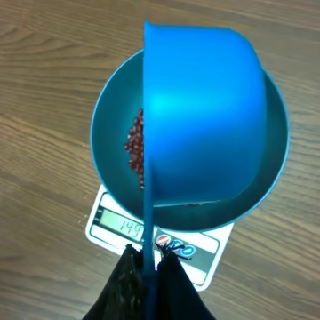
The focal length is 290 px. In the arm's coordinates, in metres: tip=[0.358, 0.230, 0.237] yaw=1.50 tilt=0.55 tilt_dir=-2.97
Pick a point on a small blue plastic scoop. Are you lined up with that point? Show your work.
Small blue plastic scoop: at (200, 115)
Where the gripper would land: (185, 217)
Error right in the picture ≈ 0.015 m
Error up in the picture ≈ 0.048 m
Picture right, in the arm's axes = (cos(yaw), sin(yaw)) = (cos(1.50), sin(1.50)) = (0.071, 0.997)
Picture up, in the arm's axes = (-sin(yaw), cos(yaw)) = (-0.997, 0.071)
Move = error right × picture right + error up × picture up = 0.015 × (0.071, 0.997) + 0.048 × (-0.997, 0.071) = (-0.047, 0.018) m
Target = tip + move = (0.358, 0.230) + (-0.047, 0.018) = (0.311, 0.248) m
Length of the move = √((-0.047)² + 0.018²) = 0.050 m
Lined up (within 0.02 m)? 0.050 ≥ 0.02, so no
